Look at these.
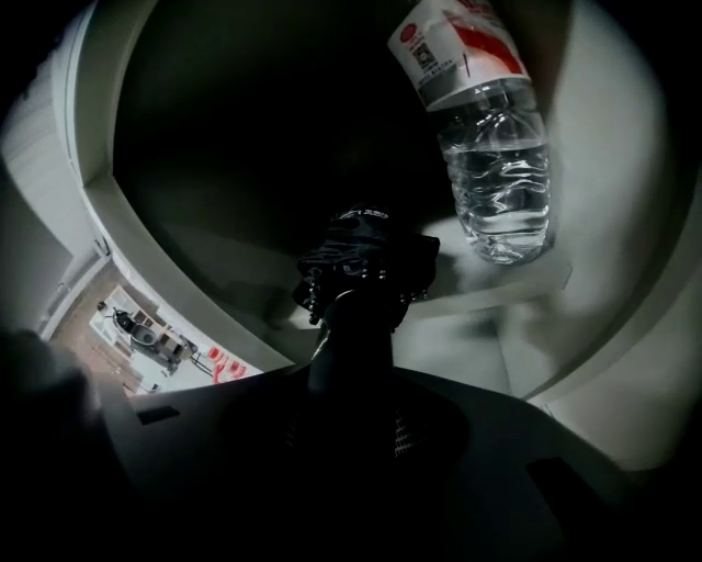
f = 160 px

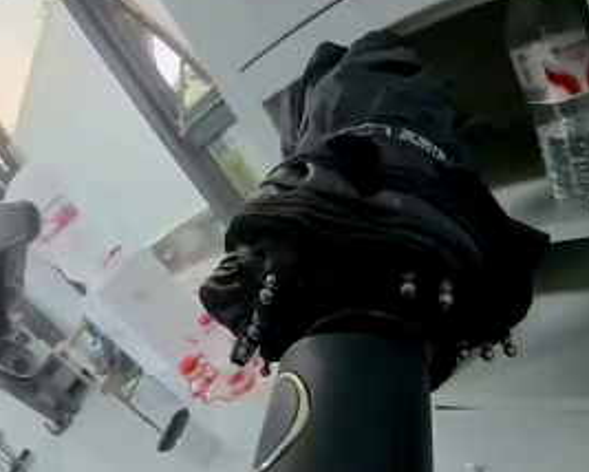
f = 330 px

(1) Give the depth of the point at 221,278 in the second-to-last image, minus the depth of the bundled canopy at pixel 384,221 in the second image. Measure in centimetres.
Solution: 2.4 centimeters
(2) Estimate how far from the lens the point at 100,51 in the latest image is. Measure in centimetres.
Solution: approx. 124.9 centimeters
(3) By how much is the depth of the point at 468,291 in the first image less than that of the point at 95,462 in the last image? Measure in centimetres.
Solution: 199.2 centimeters
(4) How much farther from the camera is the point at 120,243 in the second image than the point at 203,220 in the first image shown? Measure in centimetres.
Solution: 117.4 centimeters
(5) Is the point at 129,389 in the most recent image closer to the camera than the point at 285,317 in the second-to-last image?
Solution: no
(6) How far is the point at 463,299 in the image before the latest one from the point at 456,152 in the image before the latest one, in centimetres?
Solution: approx. 9.7 centimeters
